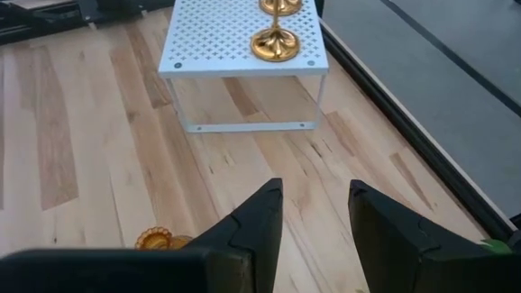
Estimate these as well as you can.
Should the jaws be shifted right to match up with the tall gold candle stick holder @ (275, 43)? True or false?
False

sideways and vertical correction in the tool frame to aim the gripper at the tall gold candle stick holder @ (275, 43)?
Go 3 centimeters left and 4 centimeters up.

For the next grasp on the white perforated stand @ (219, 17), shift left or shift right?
Pretty sure it's left.

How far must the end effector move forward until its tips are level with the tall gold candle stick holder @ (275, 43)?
About 31 centimeters, forward only.

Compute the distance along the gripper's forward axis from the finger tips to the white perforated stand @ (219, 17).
37 centimeters from the fingertips.

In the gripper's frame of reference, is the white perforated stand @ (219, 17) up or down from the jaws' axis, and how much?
It's 8 centimeters up in the gripper's frame.

